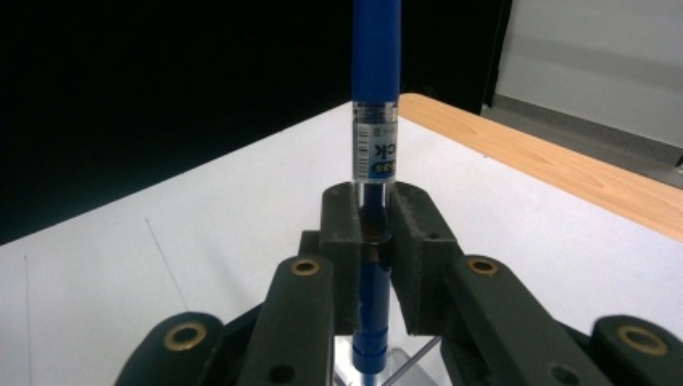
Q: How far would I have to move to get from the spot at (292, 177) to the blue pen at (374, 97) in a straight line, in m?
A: about 0.270 metres
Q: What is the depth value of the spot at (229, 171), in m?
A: about 0.372 metres
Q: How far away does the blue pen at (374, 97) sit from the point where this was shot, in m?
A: about 0.088 metres
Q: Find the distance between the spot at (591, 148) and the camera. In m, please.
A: about 1.418 metres
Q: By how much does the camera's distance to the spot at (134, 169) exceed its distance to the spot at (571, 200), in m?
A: about 0.216 metres
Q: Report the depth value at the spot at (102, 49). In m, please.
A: about 0.434 metres
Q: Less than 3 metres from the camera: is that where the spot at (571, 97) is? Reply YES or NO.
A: YES
